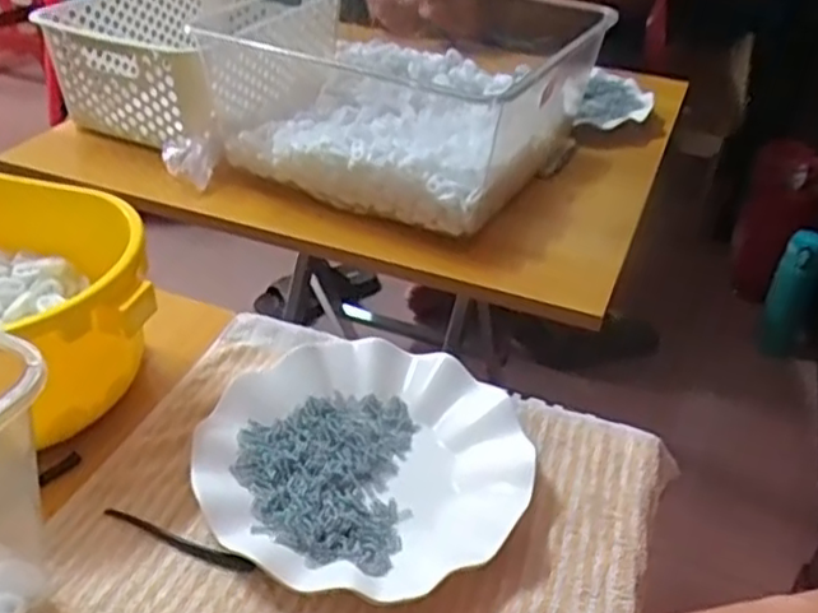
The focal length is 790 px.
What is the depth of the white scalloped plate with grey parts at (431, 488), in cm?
45.0
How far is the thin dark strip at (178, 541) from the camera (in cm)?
40.8
